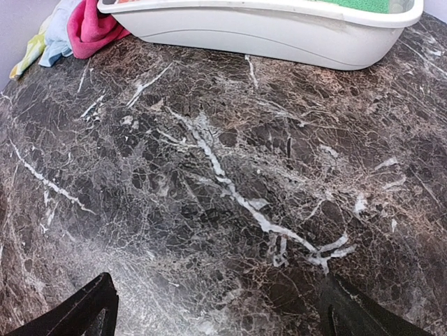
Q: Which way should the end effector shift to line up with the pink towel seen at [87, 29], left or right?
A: Left, that's it.
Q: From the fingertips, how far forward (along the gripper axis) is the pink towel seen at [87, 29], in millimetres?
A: 249 millimetres.
